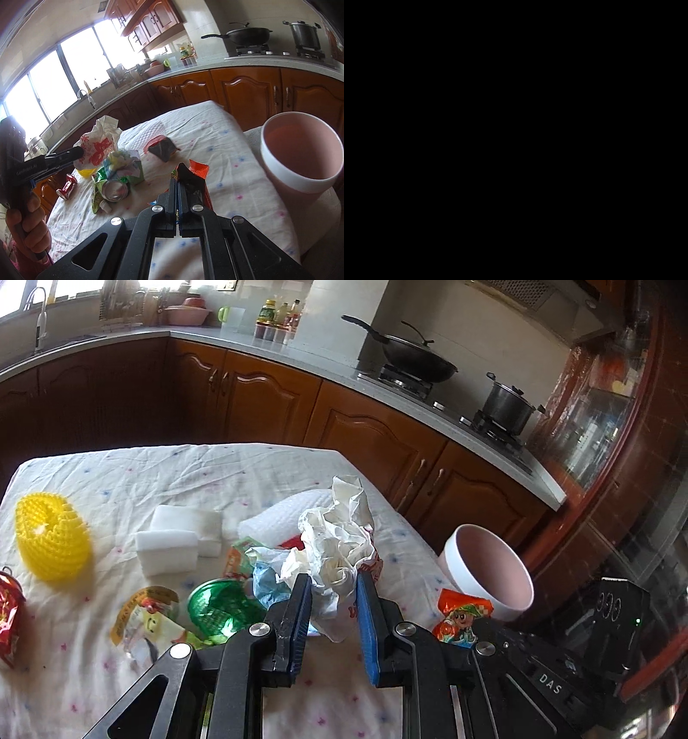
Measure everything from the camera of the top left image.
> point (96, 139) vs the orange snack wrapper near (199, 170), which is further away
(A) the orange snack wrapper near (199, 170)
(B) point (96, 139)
(B)
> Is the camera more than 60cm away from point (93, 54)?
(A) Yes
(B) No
(A)
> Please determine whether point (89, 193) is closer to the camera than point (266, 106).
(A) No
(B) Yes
(B)
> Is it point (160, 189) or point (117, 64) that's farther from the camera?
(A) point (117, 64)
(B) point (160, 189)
(A)
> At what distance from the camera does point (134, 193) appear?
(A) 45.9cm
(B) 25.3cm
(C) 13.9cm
(B)
